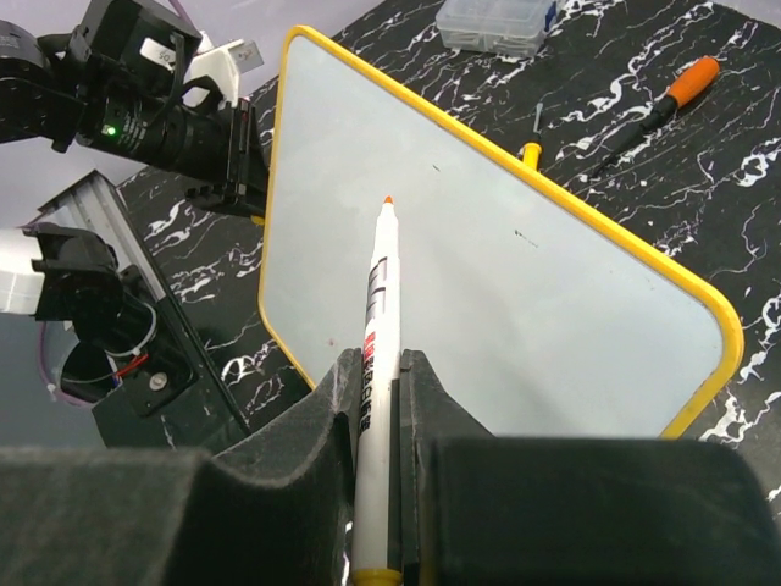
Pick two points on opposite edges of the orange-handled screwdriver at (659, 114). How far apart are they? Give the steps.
Actual size: about 15.7 cm
Endpoints: (607, 166), (715, 60)
Apparent size = sqrt((715 - 607)^2 + (166 - 60)^2) = 151 px
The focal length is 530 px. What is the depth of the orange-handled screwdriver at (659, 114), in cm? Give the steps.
Depth = focal length * actual size / apparent size = 530 * 15.7 / 151 = 55.1 cm
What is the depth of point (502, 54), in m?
0.658
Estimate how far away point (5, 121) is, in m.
0.355
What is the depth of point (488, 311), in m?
0.285
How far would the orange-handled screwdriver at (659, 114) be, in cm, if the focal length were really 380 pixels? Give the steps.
Depth = focal length * actual size / apparent size = 380 * 15.7 / 151 = 39.5 cm
